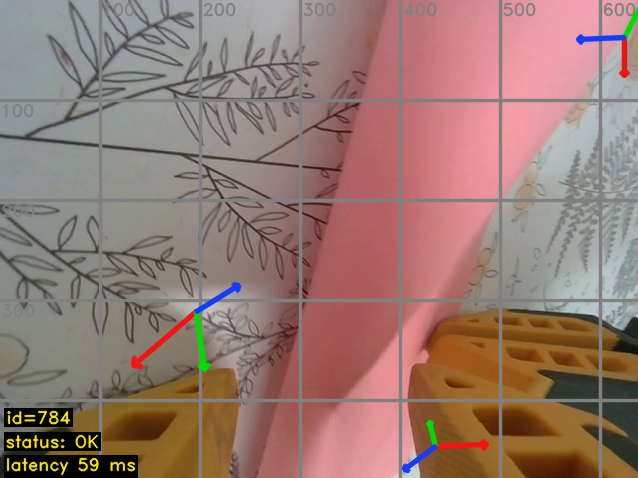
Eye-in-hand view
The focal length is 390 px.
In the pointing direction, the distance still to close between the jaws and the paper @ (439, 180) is 3.8 centimeters.
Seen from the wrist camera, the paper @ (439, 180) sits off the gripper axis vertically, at 3.9 centimeters up.
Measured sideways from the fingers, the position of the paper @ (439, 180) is 3.3 centimeters to the right.
